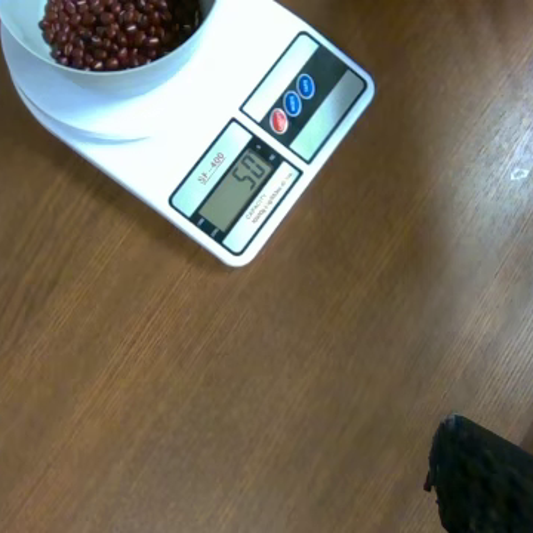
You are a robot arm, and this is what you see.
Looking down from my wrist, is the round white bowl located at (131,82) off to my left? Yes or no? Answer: yes
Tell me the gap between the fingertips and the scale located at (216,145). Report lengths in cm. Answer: It's 22.7 centimeters.
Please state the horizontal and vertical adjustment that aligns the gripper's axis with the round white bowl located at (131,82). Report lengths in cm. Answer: Move 4.4 centimeters to the left and 4.9 centimeters up.
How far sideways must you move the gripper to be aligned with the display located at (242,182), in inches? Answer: Around 0.7 inches to the right.
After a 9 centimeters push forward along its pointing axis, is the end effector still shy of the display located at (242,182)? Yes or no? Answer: yes
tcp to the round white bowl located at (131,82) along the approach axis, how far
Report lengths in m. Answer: Looks like 0.197 meters.
